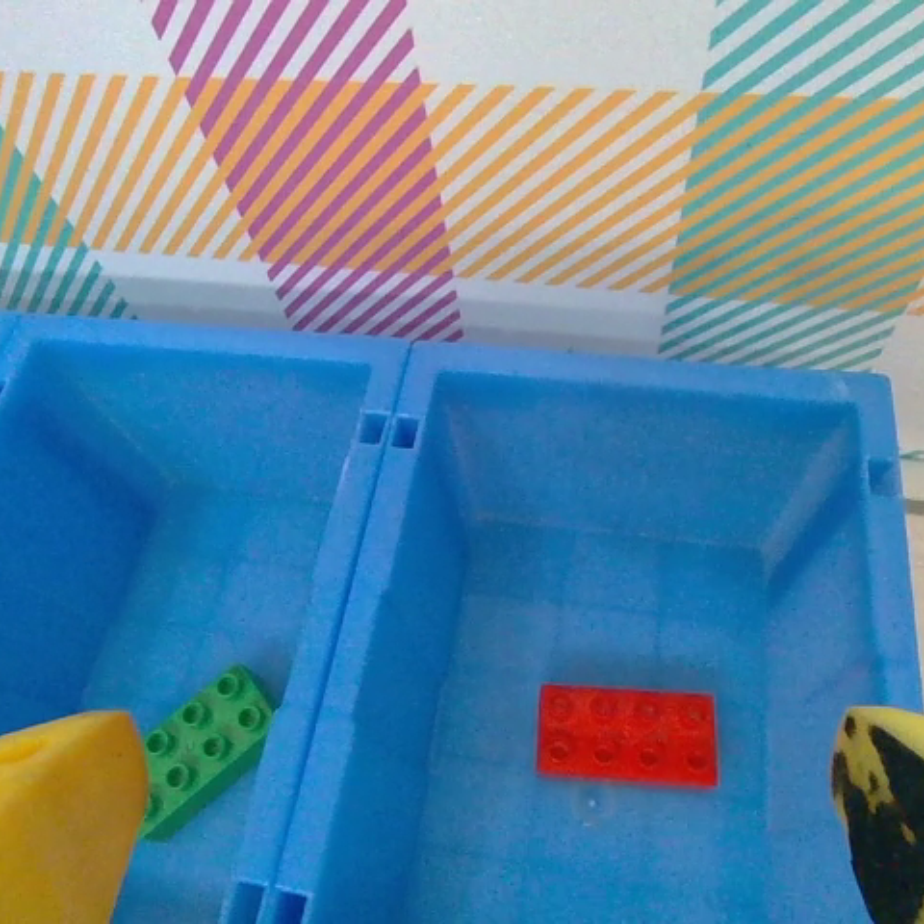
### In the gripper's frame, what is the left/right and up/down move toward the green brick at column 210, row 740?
10.3 centimeters to the left, 14.9 centimeters down

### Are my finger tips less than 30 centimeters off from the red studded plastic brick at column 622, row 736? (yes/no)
yes

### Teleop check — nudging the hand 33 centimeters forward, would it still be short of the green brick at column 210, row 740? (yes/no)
no

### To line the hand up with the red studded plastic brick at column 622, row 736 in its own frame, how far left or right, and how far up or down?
5.2 centimeters to the right, 13.8 centimeters down

